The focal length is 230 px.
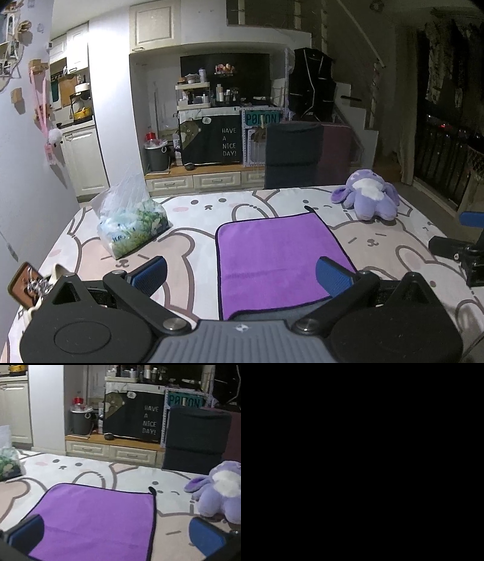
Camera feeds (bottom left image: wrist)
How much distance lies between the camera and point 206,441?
1290 millimetres

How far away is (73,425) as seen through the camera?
8.034 feet

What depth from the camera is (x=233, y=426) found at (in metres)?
1.751

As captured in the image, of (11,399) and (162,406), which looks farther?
(11,399)

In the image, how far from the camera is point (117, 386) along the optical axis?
7.185 ft

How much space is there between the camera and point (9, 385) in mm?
2309

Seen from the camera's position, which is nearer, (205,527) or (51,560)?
(205,527)

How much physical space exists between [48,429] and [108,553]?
2.236 metres

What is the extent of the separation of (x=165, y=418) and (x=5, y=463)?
1.792m

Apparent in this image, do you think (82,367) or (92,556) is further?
(82,367)

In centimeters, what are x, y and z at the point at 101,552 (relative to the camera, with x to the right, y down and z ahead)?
(-3.7, 17.6, 41.7)

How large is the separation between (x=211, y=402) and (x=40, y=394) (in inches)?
69.42

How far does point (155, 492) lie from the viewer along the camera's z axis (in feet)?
2.055

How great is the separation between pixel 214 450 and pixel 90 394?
1800mm

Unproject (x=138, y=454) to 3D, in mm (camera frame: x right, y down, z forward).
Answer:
(189, -94, 2329)

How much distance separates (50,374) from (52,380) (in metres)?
0.077

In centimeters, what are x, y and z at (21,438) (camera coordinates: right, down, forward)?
(-122.1, -31.0, 259.3)

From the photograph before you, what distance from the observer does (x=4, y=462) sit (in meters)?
0.617

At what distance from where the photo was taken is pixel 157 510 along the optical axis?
553mm

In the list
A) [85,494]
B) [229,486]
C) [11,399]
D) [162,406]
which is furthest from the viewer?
[11,399]

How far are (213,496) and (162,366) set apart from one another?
1922 mm

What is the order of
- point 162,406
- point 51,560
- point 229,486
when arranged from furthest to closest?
point 162,406 > point 229,486 > point 51,560

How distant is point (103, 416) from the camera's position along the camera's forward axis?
2376 mm
